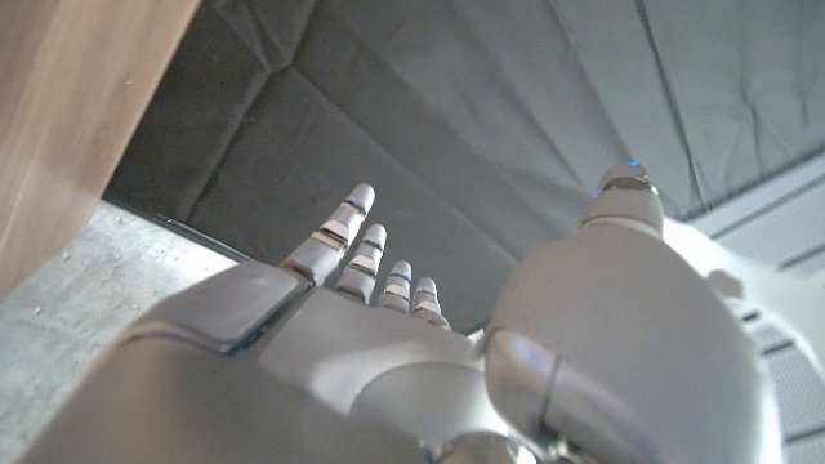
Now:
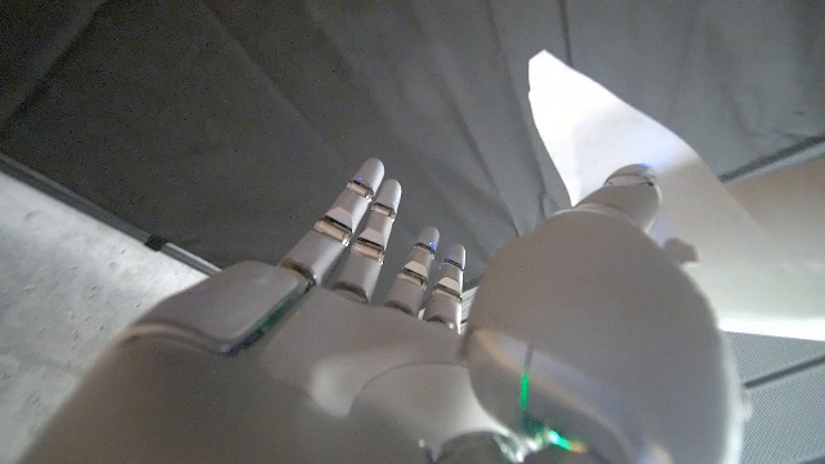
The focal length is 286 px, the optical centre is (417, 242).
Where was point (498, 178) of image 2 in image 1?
[581, 171]
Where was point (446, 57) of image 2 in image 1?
[515, 69]
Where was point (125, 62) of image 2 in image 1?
[264, 144]
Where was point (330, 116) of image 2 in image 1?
[413, 149]
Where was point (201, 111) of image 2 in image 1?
[314, 168]
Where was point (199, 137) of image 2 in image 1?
[313, 188]
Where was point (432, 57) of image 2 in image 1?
[501, 73]
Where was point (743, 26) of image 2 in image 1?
out of view
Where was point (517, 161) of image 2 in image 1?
[602, 150]
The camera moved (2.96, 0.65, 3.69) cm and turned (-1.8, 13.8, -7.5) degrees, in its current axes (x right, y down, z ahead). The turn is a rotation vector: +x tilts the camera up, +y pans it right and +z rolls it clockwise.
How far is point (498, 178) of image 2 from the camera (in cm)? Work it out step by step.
Same point in image 1: (581, 171)
Lens distortion: small
With the camera's turn undone = (581, 171) rotated by (1.8, -13.8, 7.5) degrees = (507, 185)
Parallax in x = 507 - 498 = 9 px, too small to triangulate
Depth by eye ~ 56.0 cm
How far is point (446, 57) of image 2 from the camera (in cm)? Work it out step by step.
Same point in image 1: (515, 69)
Lens distortion: small, but non-square pixels can throw off triangulation
Depth by eye ~ 40.2 cm
